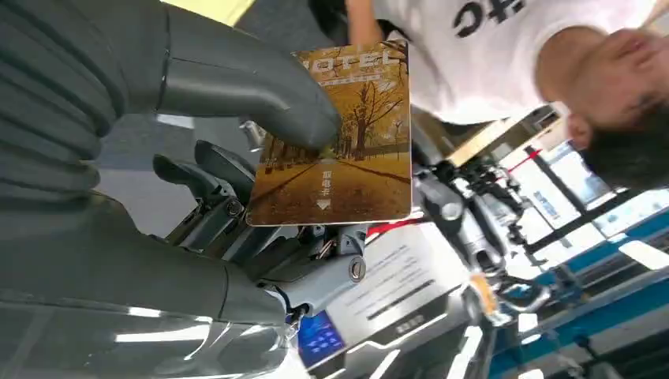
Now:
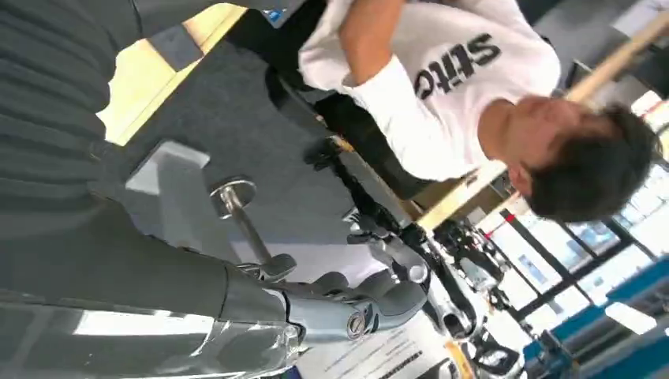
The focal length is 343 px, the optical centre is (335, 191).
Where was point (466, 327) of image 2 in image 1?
[496, 263]
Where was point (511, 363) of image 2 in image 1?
[534, 296]
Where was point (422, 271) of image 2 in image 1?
[456, 208]
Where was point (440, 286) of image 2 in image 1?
[473, 224]
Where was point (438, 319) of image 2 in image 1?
[468, 255]
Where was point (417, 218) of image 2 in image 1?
[448, 154]
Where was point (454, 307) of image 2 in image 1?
[487, 244]
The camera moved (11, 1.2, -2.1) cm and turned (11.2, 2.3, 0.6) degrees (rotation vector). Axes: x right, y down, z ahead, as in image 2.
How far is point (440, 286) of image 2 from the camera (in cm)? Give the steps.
Same point in image 1: (473, 224)
Lens distortion: small
Corrected for the turn = (473, 224) rotated by (-11.2, -2.3, -0.6) degrees = (463, 291)
Disparity in x = 463 - 440 = 23 px
Pixels from centre = 463 - 335 = 128 px
Depth = (focal length * move right - pixels from centre * move ahead) / disparity = (343 * 11 - 128 * (-2.1)) / 23 = (3773 - (-268.8)) / 23 = 4041.8 / 23 = 175.7 cm
